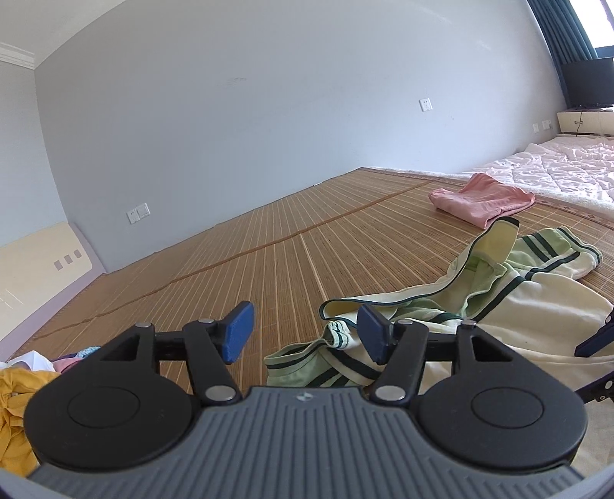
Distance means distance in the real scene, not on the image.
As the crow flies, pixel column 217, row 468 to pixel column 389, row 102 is 200 centimeters.
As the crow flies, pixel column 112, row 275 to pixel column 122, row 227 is 35 centimeters.
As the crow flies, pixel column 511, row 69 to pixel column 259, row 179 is 237 centimeters.
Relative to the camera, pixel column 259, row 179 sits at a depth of 174 centimeters.
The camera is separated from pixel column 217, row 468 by 4 centimeters.
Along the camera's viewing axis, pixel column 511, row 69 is 168 centimeters out.
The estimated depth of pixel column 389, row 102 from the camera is 169 centimeters.
